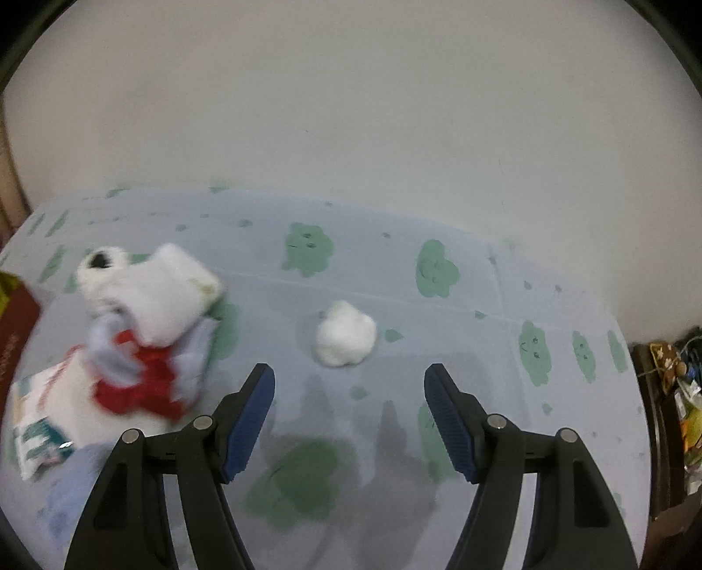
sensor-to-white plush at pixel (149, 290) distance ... 12.7 cm
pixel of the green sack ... Not in the image
